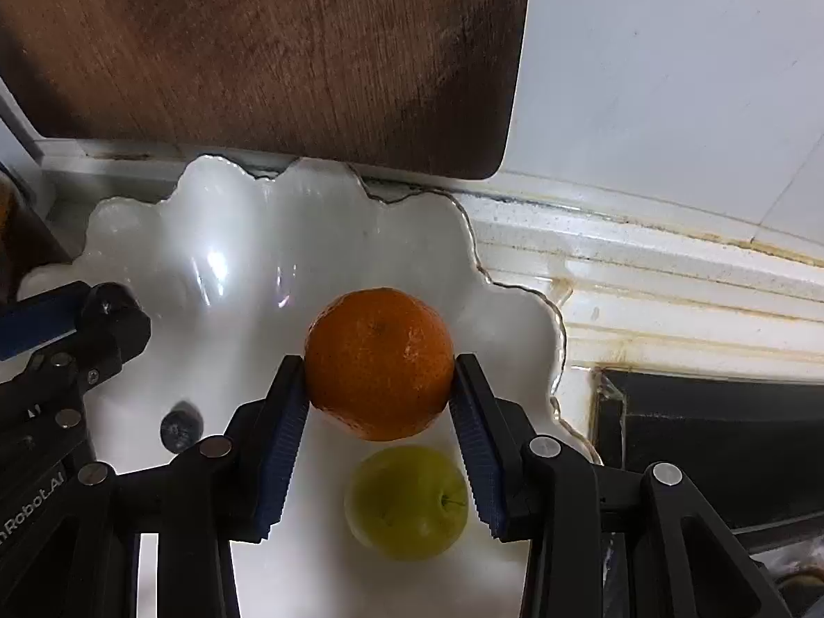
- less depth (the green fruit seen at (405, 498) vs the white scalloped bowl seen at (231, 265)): The green fruit.
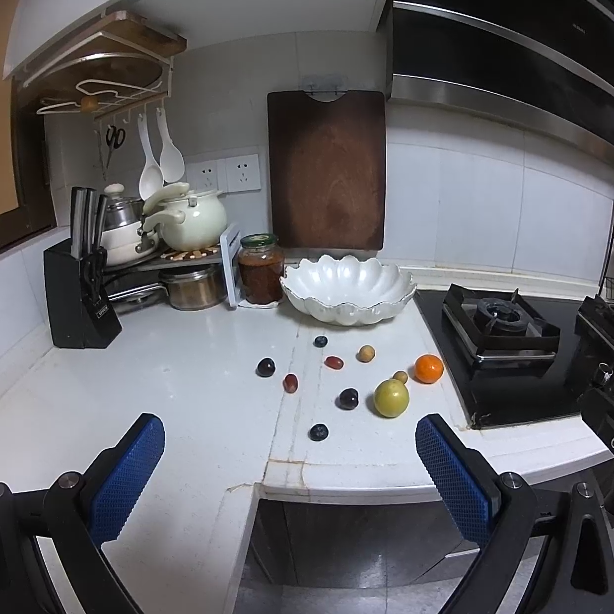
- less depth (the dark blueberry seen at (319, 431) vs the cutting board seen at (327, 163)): The dark blueberry.
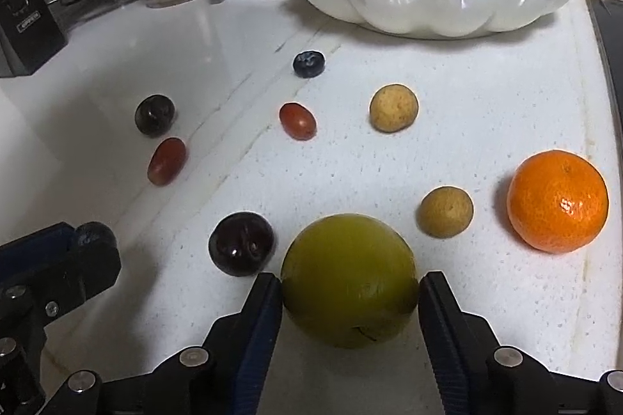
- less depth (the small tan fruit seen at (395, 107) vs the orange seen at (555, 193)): The orange.
